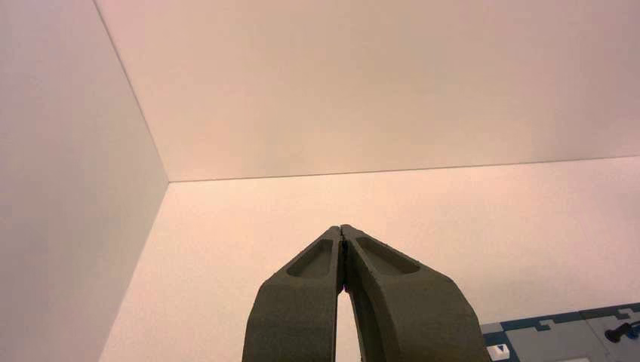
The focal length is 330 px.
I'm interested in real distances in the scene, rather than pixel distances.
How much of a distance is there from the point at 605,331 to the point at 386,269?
427 millimetres

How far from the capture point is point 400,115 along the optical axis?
0.598 metres

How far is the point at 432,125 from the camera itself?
2.028ft

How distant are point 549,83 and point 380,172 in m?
0.338

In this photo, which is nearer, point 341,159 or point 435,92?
point 435,92

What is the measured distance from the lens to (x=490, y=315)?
46.3cm

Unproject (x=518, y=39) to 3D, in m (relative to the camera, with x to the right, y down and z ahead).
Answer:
(0.319, -0.229, 0.518)

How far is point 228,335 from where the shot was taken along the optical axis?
0.449 meters

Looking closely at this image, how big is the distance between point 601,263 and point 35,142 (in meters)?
0.798

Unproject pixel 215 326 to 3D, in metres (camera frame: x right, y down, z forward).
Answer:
(-0.146, 0.203, 0.458)

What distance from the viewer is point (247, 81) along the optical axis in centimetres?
53.7

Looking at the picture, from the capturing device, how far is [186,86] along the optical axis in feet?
1.758

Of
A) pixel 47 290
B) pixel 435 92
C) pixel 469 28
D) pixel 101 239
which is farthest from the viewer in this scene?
pixel 435 92

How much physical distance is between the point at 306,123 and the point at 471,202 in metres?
0.344

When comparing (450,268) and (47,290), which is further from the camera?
(450,268)

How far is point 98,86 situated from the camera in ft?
1.493

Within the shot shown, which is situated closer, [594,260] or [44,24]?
[44,24]

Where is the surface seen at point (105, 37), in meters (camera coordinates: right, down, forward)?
(-0.310, -0.210, 0.469)

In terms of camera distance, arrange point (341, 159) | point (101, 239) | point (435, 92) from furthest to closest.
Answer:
point (341, 159)
point (435, 92)
point (101, 239)

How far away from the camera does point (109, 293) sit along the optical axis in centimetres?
46.2

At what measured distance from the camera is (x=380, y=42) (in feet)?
1.667

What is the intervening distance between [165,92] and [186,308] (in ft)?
1.138

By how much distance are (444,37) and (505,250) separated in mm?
361
